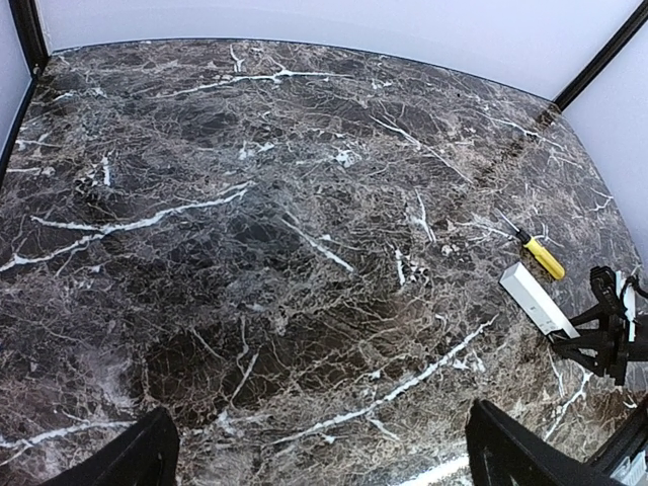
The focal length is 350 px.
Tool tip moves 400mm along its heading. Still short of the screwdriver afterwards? no
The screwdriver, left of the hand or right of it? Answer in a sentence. Relative to the end effector, the screwdriver falls on the right.
